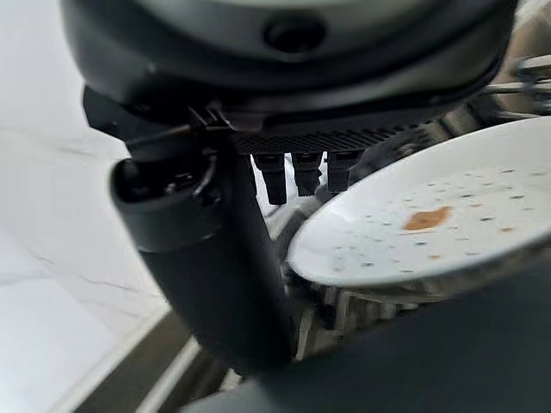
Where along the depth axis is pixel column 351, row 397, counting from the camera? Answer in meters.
0.054
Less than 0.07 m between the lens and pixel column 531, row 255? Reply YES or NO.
NO
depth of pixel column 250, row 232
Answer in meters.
0.064
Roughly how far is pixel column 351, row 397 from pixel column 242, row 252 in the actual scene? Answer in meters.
0.038
